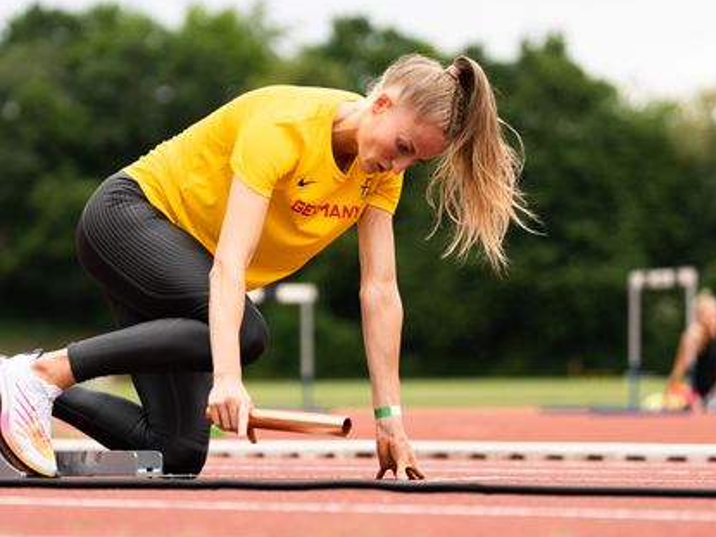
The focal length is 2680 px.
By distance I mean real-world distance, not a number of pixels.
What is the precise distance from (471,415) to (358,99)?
18.5 m

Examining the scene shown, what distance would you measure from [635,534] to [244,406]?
75.2 inches

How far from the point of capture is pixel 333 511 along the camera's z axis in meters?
6.96

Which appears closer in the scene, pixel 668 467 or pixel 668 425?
pixel 668 467

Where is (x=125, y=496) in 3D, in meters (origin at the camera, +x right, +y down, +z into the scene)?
(-0.66, 0.65, 7.62)

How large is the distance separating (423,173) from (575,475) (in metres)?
66.5

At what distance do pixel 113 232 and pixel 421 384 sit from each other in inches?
2241

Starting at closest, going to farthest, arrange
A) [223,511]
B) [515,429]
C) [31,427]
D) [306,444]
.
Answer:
[223,511]
[31,427]
[306,444]
[515,429]

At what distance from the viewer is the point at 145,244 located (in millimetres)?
8773

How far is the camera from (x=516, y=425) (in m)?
22.1

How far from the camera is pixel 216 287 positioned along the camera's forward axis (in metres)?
8.06

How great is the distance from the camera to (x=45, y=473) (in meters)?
8.44

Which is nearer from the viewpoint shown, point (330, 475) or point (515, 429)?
point (330, 475)

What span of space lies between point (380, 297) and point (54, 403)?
1177 millimetres

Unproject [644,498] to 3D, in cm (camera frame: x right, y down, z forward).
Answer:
(81, 65, 757)

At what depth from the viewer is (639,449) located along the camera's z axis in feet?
39.3

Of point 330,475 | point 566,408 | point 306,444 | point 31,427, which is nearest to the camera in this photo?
point 31,427

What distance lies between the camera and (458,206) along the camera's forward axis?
8657mm

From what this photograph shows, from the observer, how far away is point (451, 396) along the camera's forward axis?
43.6 meters

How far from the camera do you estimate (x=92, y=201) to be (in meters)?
9.07

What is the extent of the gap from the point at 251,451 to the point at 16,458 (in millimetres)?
4354

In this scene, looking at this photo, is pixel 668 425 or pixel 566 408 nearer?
pixel 668 425

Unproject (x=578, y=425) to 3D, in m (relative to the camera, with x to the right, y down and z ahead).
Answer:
(1.80, 1.28, 21.92)
